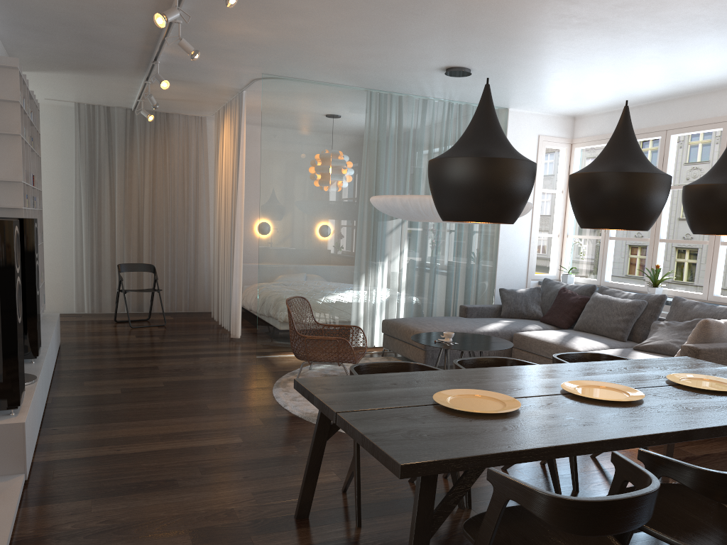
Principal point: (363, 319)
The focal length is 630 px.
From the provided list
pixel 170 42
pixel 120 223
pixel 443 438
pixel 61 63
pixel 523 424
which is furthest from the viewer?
pixel 120 223

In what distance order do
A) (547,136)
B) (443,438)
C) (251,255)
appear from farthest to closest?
1. (251,255)
2. (547,136)
3. (443,438)

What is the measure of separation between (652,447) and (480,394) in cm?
215

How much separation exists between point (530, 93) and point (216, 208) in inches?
163

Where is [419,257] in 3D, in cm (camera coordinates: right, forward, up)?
(62, 701, 70)

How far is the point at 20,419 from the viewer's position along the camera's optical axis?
3191 millimetres

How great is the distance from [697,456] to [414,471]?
2.98 metres

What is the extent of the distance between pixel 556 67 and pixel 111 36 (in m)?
3.68

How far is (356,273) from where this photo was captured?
6739mm

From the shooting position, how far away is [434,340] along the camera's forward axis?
5.19m

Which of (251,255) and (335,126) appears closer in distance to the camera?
(335,126)

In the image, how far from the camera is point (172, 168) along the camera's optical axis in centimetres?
867

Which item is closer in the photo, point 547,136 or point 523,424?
point 523,424

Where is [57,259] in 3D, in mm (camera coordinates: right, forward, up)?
(-4160, 8545, 821)

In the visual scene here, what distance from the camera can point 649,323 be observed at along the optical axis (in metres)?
5.76

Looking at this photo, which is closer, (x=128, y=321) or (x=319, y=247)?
(x=319, y=247)

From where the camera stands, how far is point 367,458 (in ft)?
12.4

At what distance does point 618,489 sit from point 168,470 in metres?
2.38

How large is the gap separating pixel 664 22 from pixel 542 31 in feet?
2.54

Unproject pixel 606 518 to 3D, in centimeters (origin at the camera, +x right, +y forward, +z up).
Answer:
(67, 173, -55)

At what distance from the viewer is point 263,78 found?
19.8 ft

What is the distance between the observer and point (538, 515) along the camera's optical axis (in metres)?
1.76

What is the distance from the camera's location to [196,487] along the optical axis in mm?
3251
